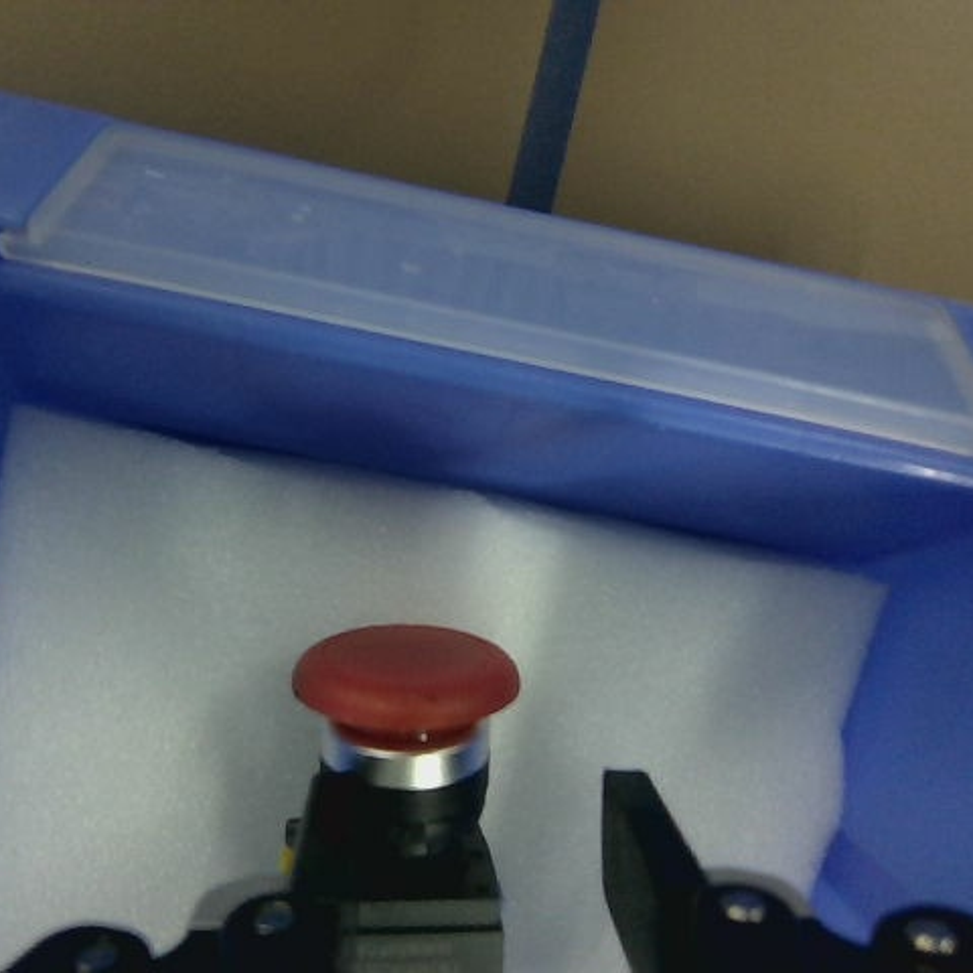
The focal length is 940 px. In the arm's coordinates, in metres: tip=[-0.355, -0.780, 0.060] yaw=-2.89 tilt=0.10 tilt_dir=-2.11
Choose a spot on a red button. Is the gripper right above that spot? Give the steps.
Red button: pixel (402, 688)
Where the gripper would land: (479, 828)
Gap right in the picture ~ -0.013 m
Gap up in the picture ~ 0.027 m
Picture right, in the arm's axes = (cos(yaw), sin(yaw)) = (cos(-2.89), sin(-2.89)) = (-0.969, -0.249)
Picture up, in the arm's axes = (-sin(yaw), cos(yaw)) = (0.249, -0.969)
Move = gap right * picture right + gap up * picture up = -0.013 * (-0.969, -0.249) + 0.027 * (0.249, -0.969) = (0.019, -0.023) m
Goal = tip + move = (-0.355, -0.780) + (0.019, -0.023) = (-0.336, -0.803) m
Distance to move = sqrt(0.019**2 + (-0.023)**2) = 0.030 m
Lined up (within 0.02 m)? 0.030 >= 0.02, so no
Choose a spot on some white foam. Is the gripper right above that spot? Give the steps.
White foam: pixel (136, 744)
Where the gripper would land: (479, 828)
Gap right in the picture ~ -0.063 m
Gap up in the picture ~ 0.009 m
Picture right, in the arm's axes = (cos(yaw), sin(yaw)) = (cos(-2.89), sin(-2.89)) = (-0.969, -0.249)
Picture up, in the arm's axes = (-sin(yaw), cos(yaw)) = (0.249, -0.969)
Move = gap right * picture right + gap up * picture up = -0.063 * (-0.969, -0.249) + 0.009 * (0.249, -0.969) = (0.063, 0.007) m
Goal = tip + move = (-0.355, -0.780) + (0.063, 0.007) = (-0.292, -0.773) m
Distance to move = sqrt(0.063**2 + 0.007**2) = 0.063 m
Lined up (within 0.02 m)? 0.063 >= 0.02, so no
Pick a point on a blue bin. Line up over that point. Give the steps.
Blue bin: pixel (29, 252)
Where the gripper would land: (479, 828)
Gap right in the picture ~ -0.066 m
Gap up in the picture ~ 0.094 m
Picture right, in the arm's axes = (cos(yaw), sin(yaw)) = (cos(-2.89), sin(-2.89)) = (-0.969, -0.249)
Picture up, in the arm's axes = (-sin(yaw), cos(yaw)) = (0.249, -0.969)
Move = gap right * picture right + gap up * picture up = -0.066 * (-0.969, -0.249) + 0.094 * (0.249, -0.969) = (0.087, -0.075) m
Goal = tip + move = (-0.355, -0.780) + (0.087, -0.075) = (-0.268, -0.855) m
Distance to move = sqrt(0.087**2 + (-0.075)**2) = 0.115 m
Lined up before the move (within 0.02 m)? 0.115 >= 0.02, so no
